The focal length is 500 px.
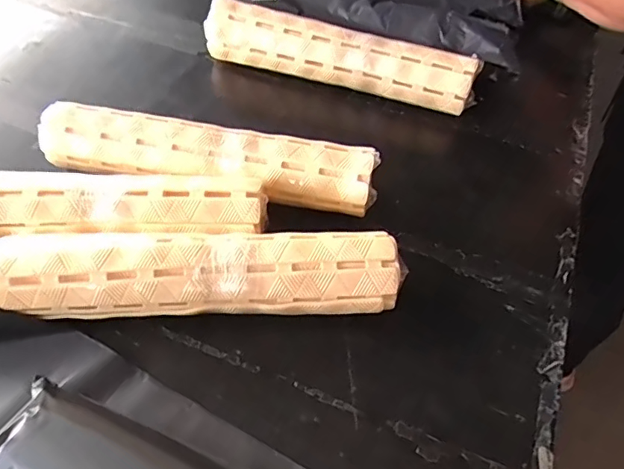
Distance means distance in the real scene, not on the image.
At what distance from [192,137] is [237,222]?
0.431 feet

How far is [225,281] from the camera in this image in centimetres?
48.3

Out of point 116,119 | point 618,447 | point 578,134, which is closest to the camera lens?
point 116,119

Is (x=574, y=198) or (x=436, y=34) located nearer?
(x=574, y=198)

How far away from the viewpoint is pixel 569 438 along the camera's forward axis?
1.24 m

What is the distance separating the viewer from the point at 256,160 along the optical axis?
1.891 ft

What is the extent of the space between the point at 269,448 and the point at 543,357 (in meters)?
0.29

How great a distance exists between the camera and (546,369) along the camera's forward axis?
1.661 feet

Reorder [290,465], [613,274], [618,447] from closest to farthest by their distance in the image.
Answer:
[290,465], [613,274], [618,447]

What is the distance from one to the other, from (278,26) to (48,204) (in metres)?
0.41

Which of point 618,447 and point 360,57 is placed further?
point 618,447

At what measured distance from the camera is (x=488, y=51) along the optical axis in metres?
0.70

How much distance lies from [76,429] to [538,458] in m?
0.40

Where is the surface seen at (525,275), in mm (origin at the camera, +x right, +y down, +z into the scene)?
(245, 47, 573)

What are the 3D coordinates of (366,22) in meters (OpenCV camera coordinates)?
(0.084, -0.325, 0.766)

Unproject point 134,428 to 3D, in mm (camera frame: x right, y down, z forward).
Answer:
(-147, 161, 416)

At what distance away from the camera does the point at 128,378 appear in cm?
48.7

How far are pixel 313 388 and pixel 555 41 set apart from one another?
0.72m

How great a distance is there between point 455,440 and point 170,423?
0.27 metres

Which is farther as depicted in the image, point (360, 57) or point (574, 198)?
point (360, 57)

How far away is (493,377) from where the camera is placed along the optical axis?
1.647ft

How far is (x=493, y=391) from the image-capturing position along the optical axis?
1.618ft

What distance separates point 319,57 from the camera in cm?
71.4
